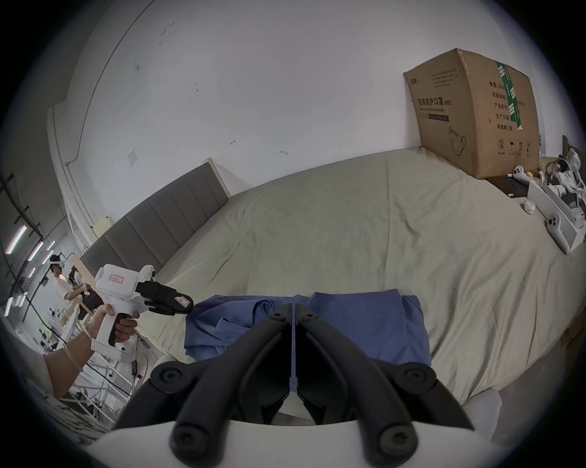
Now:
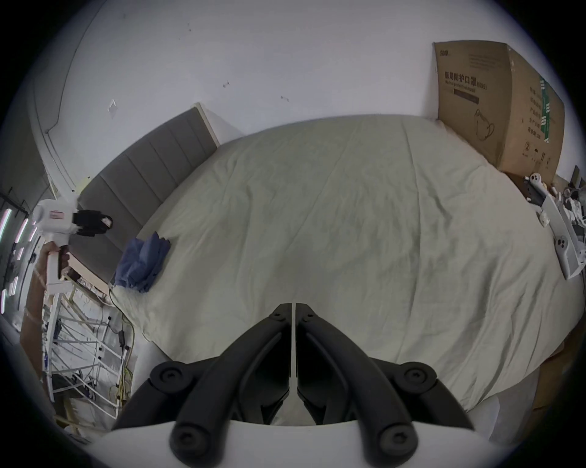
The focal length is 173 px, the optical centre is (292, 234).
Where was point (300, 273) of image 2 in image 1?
[289, 294]
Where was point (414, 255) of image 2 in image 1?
[381, 271]
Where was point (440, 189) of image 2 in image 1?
[412, 212]
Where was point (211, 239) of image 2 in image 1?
[224, 274]
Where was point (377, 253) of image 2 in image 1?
[349, 274]
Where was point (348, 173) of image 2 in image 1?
[332, 214]
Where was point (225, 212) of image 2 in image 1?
[235, 253]
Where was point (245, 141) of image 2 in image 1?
[253, 192]
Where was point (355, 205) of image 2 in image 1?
[335, 239]
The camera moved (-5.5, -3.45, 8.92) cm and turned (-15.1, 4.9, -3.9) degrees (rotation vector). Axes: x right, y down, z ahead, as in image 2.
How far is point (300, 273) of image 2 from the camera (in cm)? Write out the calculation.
Match in image 1: (289, 294)
Lens distortion: small
With the camera's turn undone = (289, 294) rotated by (15.1, -4.9, 3.9) degrees = (272, 246)
Shift in x = 272 - 300 = -28 px
Pixels from centre = 272 - 292 = -20 px
Depth = (focal length * move right - pixels from centre * move ahead) / shift = (173 * (-5.5) - (-20) * 8.92) / (-28) = (-951.5 - (-178.4)) / (-28) = -773.1 / (-28) = 27.6 cm
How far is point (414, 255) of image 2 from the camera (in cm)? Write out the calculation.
Match in image 1: (381, 271)
Lens distortion: too large to triangulate
Depth by eye: about 23.4 cm
